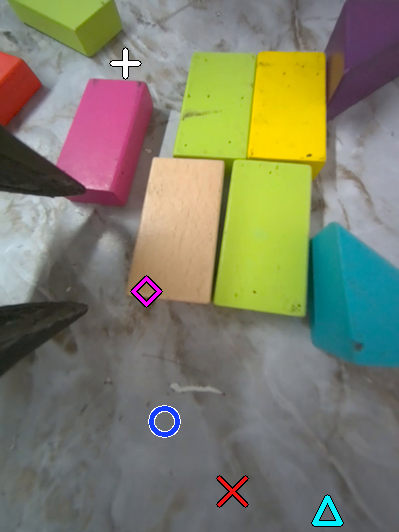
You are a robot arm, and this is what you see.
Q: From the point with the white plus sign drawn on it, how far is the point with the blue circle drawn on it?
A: 0.182 metres
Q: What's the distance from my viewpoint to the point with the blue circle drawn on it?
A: 0.088 metres
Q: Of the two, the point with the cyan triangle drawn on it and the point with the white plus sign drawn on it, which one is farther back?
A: The point with the white plus sign drawn on it
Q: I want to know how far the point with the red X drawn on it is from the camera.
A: 0.083 metres
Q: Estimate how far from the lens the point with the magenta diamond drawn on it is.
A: 0.083 metres
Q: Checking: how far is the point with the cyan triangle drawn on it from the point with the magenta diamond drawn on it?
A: 0.092 metres
